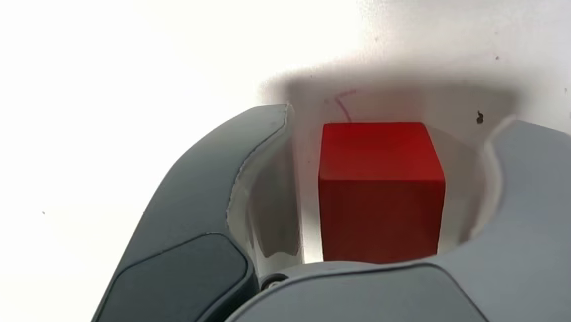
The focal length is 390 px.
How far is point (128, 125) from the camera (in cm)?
17.2
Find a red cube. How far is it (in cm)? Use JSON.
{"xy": [382, 181], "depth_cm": 11.8}
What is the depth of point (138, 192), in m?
0.192
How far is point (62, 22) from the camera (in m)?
0.151
